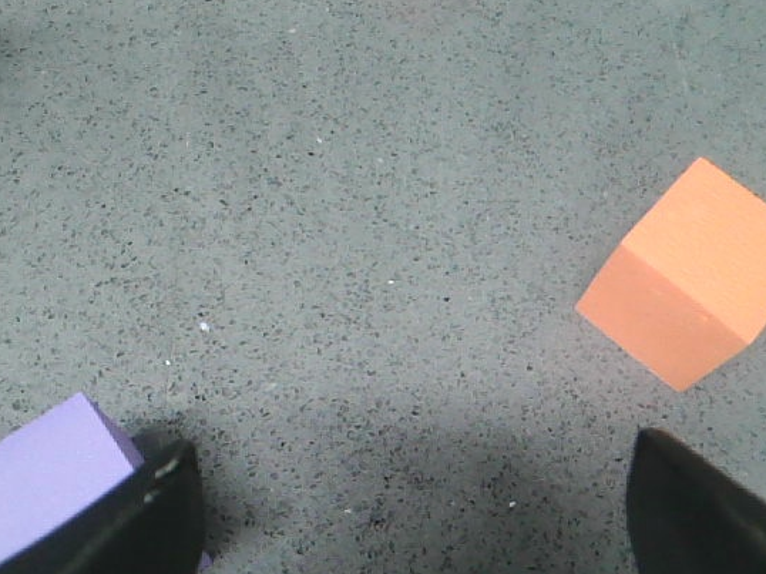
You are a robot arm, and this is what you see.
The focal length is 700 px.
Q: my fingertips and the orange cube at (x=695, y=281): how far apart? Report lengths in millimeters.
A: 188 millimeters
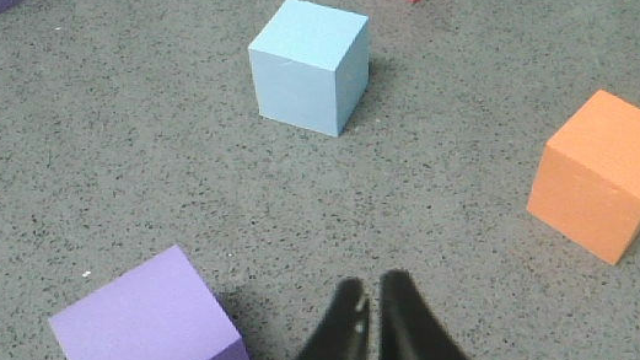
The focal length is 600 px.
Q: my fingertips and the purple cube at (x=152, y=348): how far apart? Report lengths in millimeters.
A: 174 millimeters
